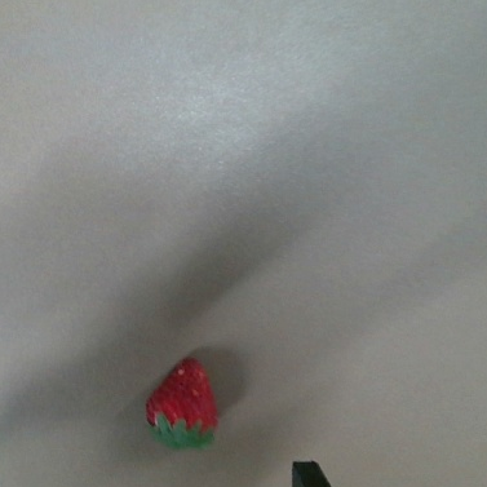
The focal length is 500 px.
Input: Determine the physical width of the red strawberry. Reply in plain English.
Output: The real width of the red strawberry is roughly 1.1 inches.
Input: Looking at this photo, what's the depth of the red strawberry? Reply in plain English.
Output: From where the picture was taken, the red strawberry is about 7.9 inches away.
